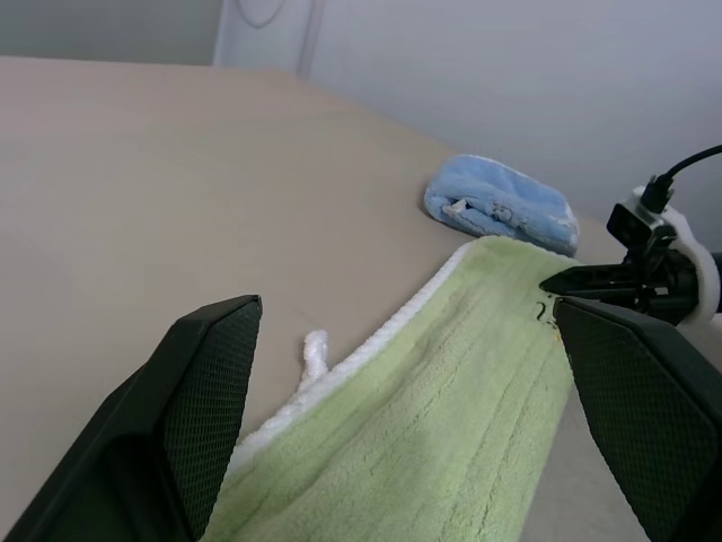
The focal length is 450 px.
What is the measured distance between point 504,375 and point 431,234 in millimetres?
175

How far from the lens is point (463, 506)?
176 millimetres

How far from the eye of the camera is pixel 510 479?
193mm

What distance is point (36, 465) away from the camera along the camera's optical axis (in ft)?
0.499

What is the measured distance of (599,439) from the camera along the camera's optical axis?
84 mm

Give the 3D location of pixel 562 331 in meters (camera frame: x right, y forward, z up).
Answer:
(0.045, 0.100, -0.013)

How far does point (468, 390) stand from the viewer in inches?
9.13

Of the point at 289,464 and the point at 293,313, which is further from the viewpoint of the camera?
the point at 293,313

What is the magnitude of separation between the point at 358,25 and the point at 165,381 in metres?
0.893

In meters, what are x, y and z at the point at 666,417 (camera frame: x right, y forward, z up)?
(0.045, 0.066, -0.021)

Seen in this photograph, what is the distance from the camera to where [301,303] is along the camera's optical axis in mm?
262

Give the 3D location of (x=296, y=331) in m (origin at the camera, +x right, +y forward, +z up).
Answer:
(-0.036, 0.242, -0.031)

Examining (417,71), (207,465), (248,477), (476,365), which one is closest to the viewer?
(207,465)

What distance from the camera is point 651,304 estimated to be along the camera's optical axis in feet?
1.009

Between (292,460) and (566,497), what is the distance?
0.126 meters

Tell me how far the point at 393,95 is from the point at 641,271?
62.6 cm

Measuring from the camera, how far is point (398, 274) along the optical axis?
31.9cm

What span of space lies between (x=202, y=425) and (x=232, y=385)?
0.015 meters

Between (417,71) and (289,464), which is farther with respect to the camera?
(417,71)

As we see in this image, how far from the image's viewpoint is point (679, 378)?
64 millimetres

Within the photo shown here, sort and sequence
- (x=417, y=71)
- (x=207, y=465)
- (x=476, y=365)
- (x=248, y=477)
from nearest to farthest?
(x=207, y=465) → (x=248, y=477) → (x=476, y=365) → (x=417, y=71)

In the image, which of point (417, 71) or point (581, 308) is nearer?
point (581, 308)

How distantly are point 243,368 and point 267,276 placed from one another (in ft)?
0.618
